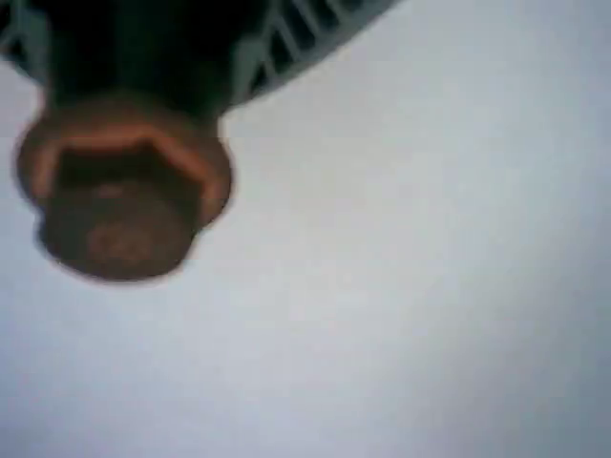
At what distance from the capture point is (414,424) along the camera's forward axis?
0.648ft

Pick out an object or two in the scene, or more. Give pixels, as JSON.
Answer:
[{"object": "dark sleeve", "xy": [135, 49]}]

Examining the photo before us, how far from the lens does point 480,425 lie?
7.81 inches

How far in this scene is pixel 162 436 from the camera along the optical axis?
188 mm
